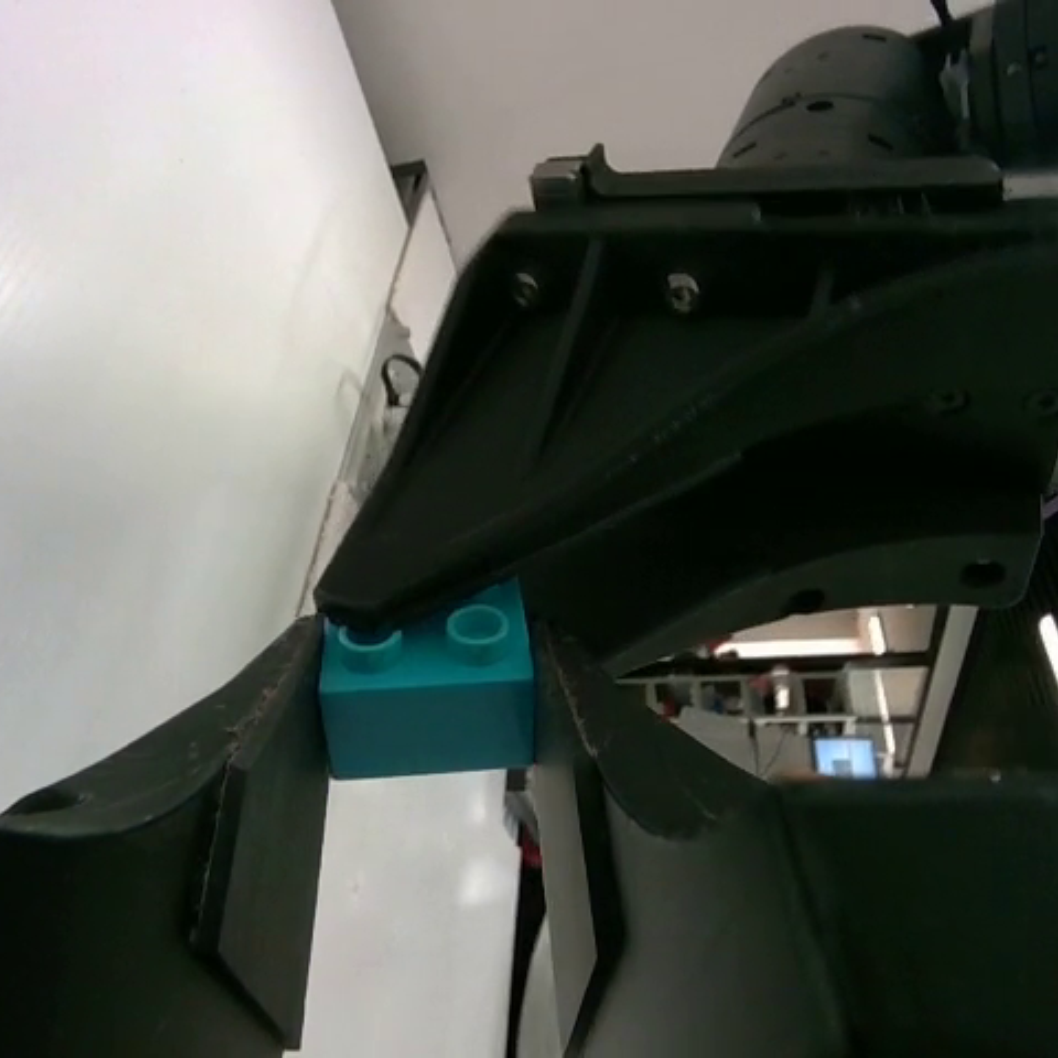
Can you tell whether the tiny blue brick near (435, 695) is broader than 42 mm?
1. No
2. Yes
1
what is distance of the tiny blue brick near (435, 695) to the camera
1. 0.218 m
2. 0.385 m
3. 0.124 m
3
